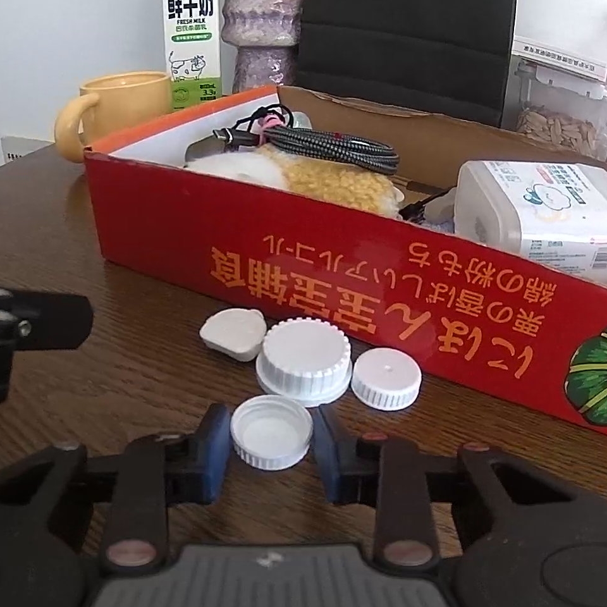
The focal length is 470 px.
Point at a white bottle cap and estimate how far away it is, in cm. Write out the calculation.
Location: (272, 428)
Endpoints: (271, 395), (271, 470)
Apparent span = 470 - 395 = 75 px
True span ≈ 2.5 cm
Distance = focal length * true span / apparent span = 470 * 2.5 / 75 = 15.7 cm
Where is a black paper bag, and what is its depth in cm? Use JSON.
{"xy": [409, 9], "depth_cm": 43.2}
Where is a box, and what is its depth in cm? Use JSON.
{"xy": [504, 325], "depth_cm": 16.8}
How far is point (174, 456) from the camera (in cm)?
9.6
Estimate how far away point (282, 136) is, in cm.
26.3
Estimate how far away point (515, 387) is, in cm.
18.0
